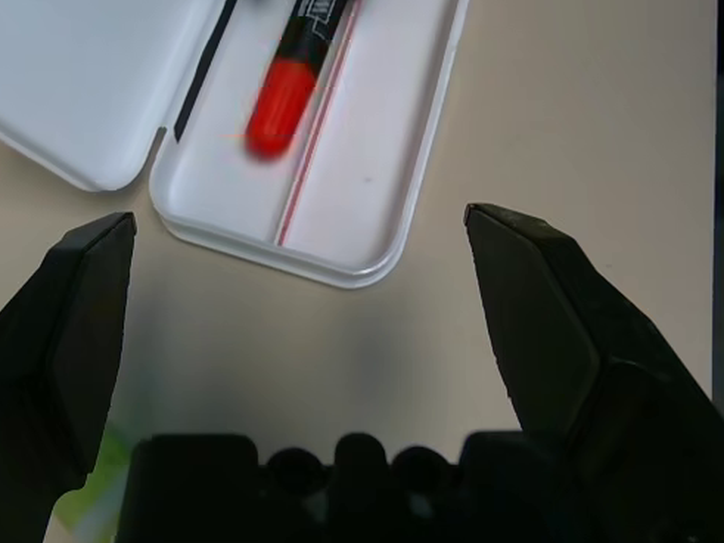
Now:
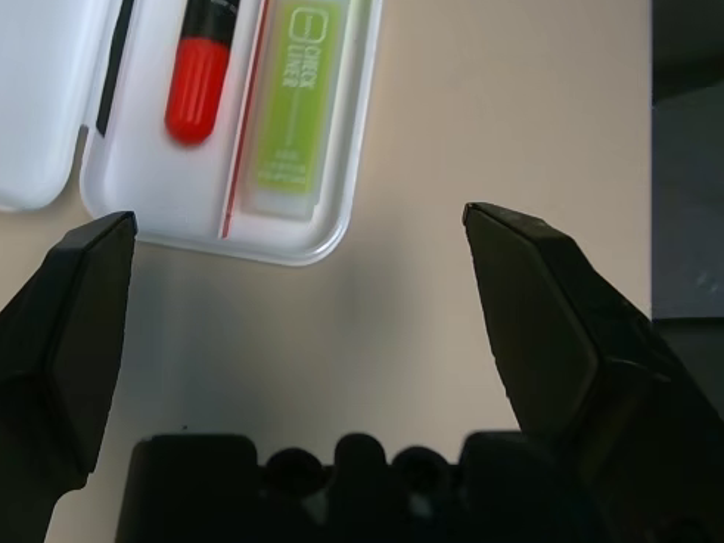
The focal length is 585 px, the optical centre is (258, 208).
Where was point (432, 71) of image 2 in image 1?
[497, 122]
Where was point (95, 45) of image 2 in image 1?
[185, 60]
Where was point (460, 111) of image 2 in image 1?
[522, 161]
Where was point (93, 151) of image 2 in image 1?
[167, 151]
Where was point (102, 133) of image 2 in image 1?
[177, 137]
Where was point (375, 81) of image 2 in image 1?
[440, 125]
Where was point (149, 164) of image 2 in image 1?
[217, 172]
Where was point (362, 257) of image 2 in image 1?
[411, 287]
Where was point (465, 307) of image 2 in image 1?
hidden
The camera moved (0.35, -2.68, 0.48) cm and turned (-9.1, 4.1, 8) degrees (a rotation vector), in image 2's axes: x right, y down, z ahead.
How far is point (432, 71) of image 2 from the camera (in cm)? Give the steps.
Same point in image 1: (497, 122)
Lens distortion: small
Without the rotation = (497, 122) rotated by (9.1, -4.1, -8) degrees = (437, -3)
Shift in y = -3 - 71 = -74 px
Pixels from centre = -3 - 208 = -211 px
Depth = (focal length · move down - pixels from centre · move ahead) / shift = (585 · (-2.68) - (-211) · 0.48) / (-74) = (-1567.8 - (-101.28)) / (-74) = -1466.52 / (-74) = 19.8 cm
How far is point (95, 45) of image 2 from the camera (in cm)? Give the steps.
Same point in image 1: (185, 60)
Lens distortion: small
Without the rotation = (185, 60) rotated by (9.1, -4.1, -8) degrees = (109, -31)
Shift in y = -31 - 45 = -76 px
Pixels from centre = -31 - 208 = -239 px
Depth = (focal length · move down - pixels from centre · move ahead) / shift = (585 · (-2.68) - (-239) · 0.48) / (-76) = (-1567.8 - (-114.72)) / (-76) = -1453.08 / (-76) = 19.1 cm
